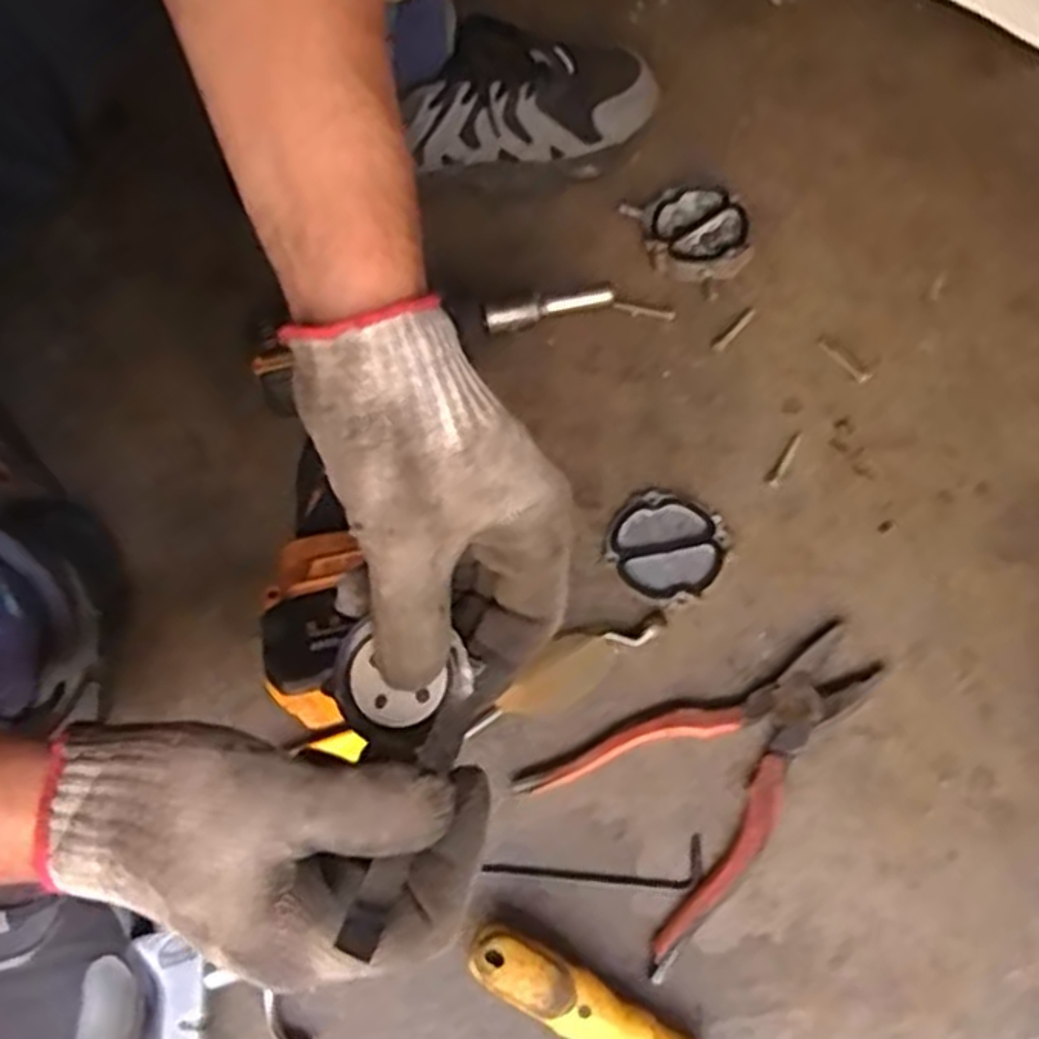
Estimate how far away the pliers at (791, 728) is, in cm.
48.9
